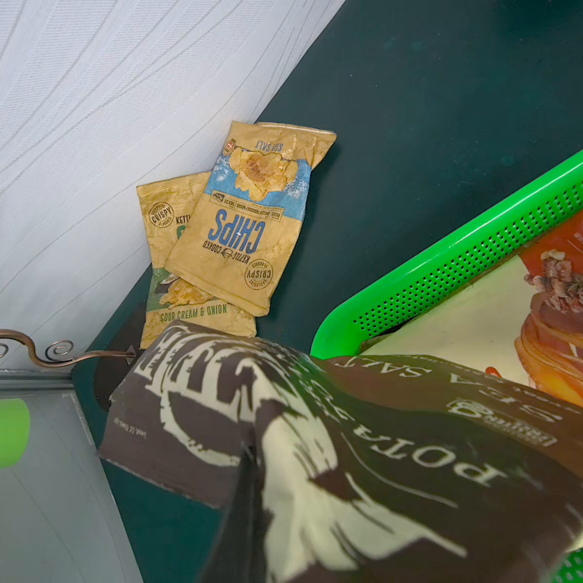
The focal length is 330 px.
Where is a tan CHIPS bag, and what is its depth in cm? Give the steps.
Position in the image: (231, 251)
Endpoints: (214, 294), (281, 124)
Apparent span = sqrt((281 - 214)^2 + (294 - 124)^2) = 183 px
Physical span ≈ 26.9 cm
Depth = focal length * physical span / apparent span = 330 * 26.9 / 183 = 48.5 cm
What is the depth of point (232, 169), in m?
0.531
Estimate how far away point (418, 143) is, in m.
0.431
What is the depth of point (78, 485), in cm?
56.8
